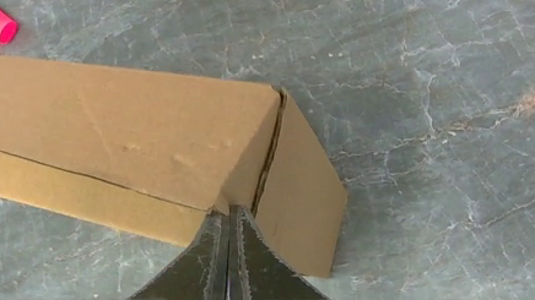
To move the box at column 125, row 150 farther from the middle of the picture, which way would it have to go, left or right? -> Left.
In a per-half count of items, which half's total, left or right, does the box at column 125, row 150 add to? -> Left.
